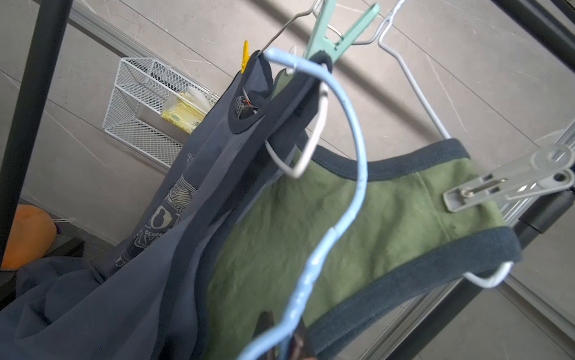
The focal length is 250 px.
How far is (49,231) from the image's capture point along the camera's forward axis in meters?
0.49

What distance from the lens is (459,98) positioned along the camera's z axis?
56.1cm

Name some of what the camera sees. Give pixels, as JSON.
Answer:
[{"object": "bare light-blue hanger", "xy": [361, 171]}]

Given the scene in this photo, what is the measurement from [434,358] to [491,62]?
0.67m

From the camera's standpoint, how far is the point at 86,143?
578 millimetres

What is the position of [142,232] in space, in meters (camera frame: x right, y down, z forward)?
(-0.216, 0.073, 0.376)

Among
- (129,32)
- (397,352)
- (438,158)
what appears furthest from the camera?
(129,32)

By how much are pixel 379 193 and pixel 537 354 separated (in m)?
0.58

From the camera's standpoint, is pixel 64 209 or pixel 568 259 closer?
pixel 568 259

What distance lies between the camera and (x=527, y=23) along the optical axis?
24.3cm

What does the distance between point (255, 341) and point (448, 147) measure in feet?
0.55

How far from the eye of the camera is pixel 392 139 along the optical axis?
0.59 metres

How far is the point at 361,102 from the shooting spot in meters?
0.56

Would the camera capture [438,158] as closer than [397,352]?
Yes

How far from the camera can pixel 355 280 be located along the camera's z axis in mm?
175

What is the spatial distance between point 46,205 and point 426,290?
2.685ft

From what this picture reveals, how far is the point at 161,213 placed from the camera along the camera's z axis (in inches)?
14.12

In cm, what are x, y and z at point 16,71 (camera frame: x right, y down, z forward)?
(-57.8, -21.5, 53.3)
